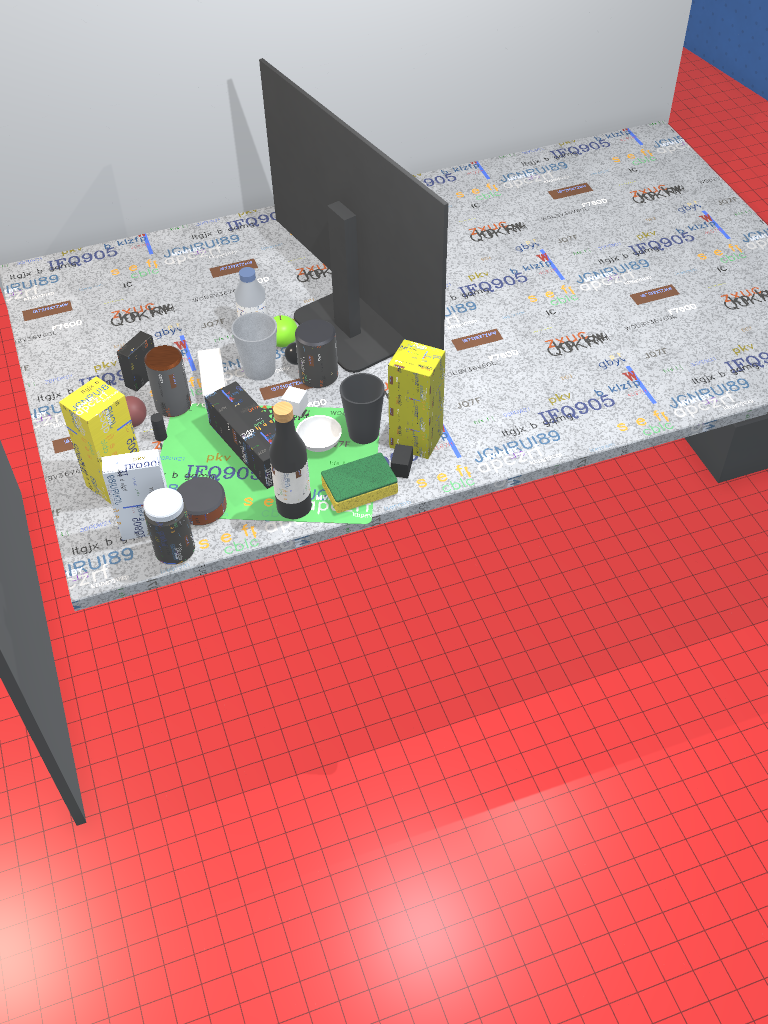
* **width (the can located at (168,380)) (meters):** 0.06
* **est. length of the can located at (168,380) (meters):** 0.13
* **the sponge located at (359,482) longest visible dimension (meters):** 0.12
